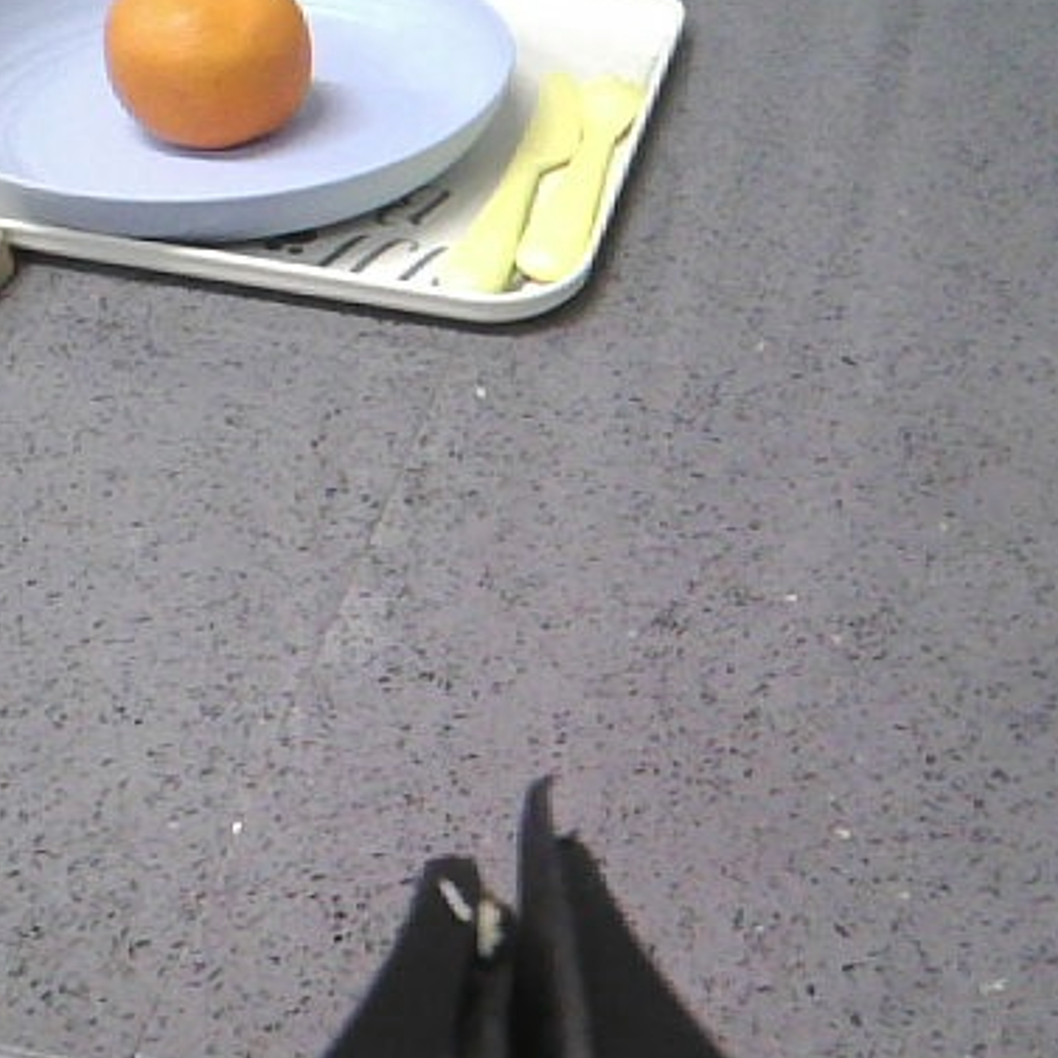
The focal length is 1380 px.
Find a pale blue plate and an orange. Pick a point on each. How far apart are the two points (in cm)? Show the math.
Pale blue plate: at (9, 99), depth: about 54.3 cm
Orange: at (209, 43), depth: about 47.6 cm
Difference in the image plane: about 9.1 cm
Depth difference = 54.3 - 47.6 = 6.7 cm
Total distance = sqrt(difference in the image plane^2 + depth difference^2) = sqrt(9.1^2 + 6.7^2) = 11.3 cm
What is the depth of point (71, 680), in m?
0.339
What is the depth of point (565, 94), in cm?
55.4
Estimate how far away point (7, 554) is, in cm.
37.0
